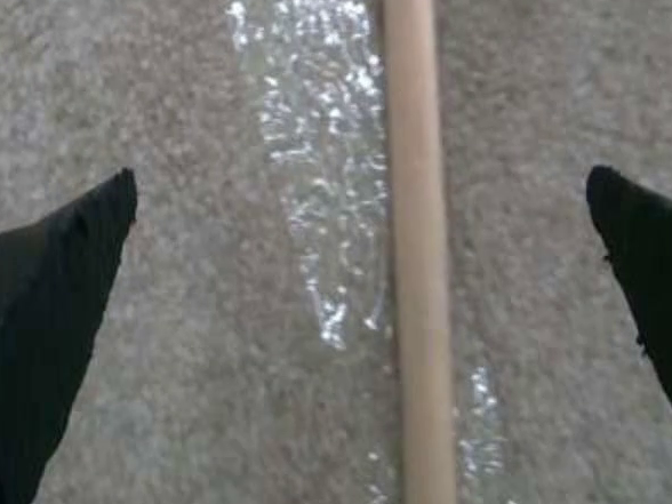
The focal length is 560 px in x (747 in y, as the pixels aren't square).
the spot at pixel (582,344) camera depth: 159 mm
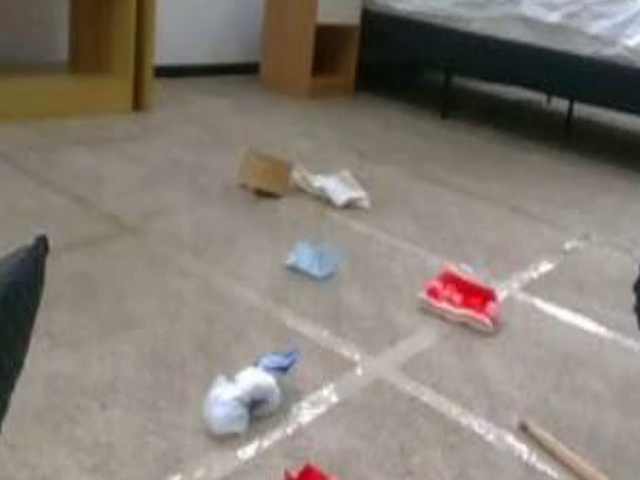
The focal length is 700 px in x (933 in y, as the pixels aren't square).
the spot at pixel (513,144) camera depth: 3114 mm
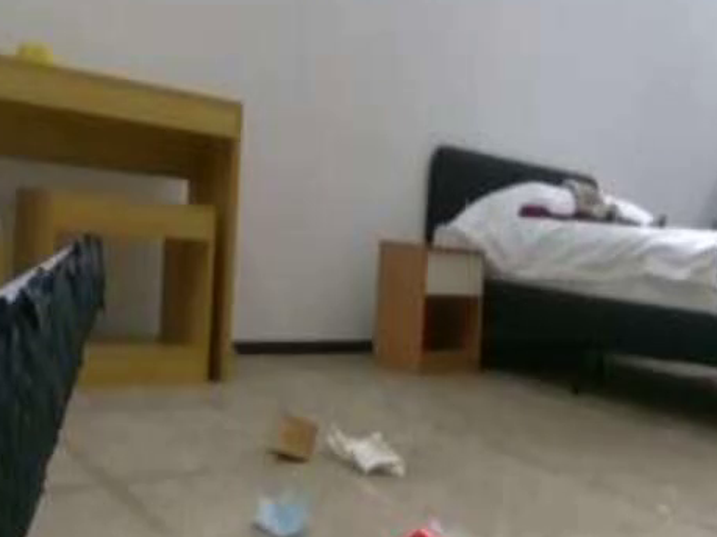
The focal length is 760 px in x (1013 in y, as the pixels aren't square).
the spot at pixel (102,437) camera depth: 1968 mm
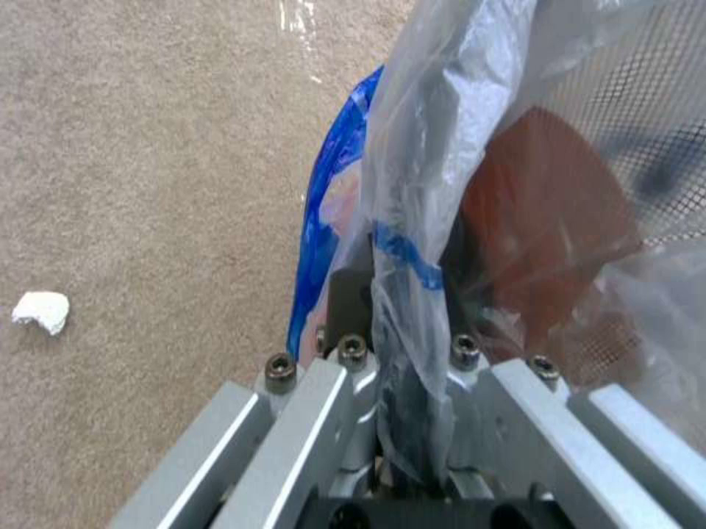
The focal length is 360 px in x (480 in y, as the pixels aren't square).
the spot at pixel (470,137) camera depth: 95 mm
